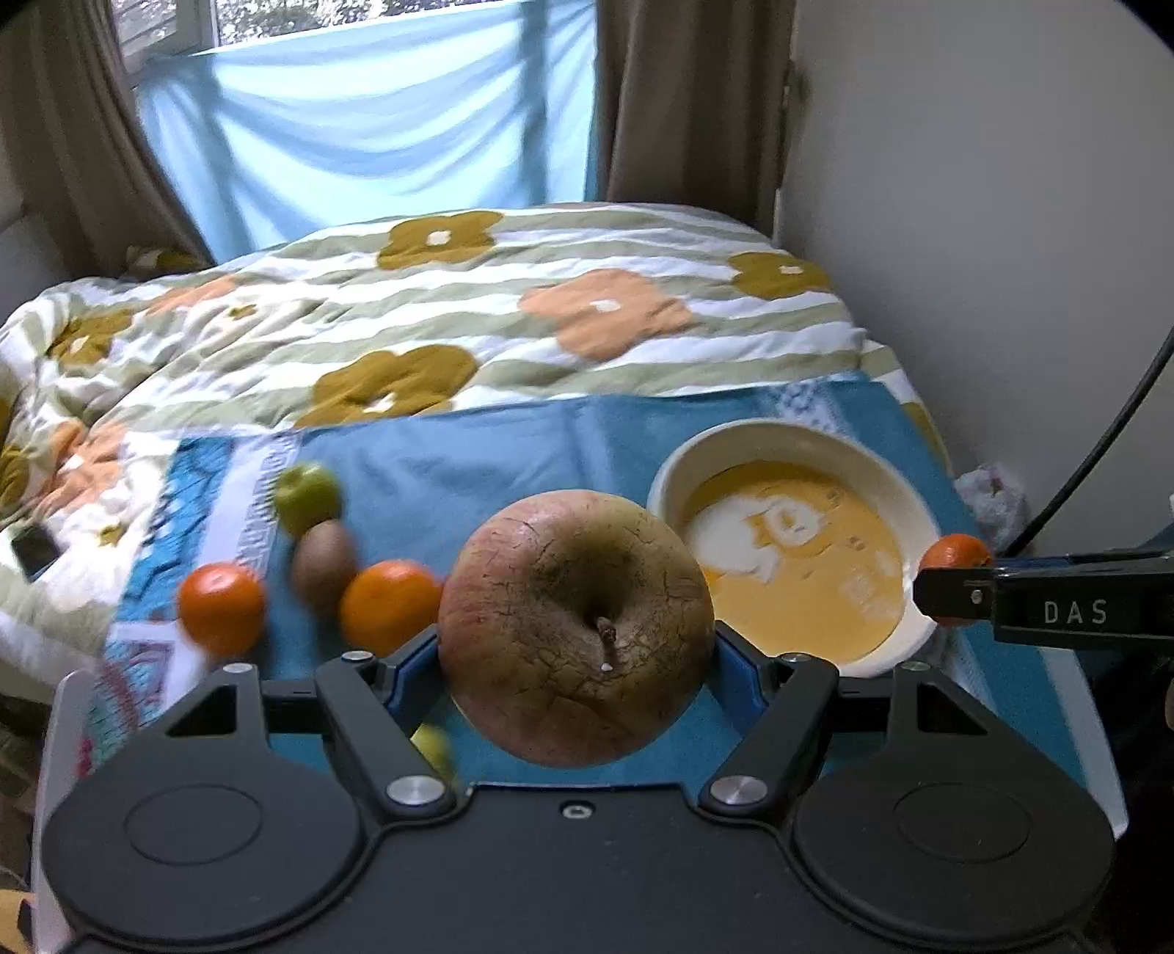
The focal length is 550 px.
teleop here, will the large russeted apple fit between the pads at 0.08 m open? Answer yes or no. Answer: yes
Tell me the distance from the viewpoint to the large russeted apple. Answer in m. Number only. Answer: 0.118
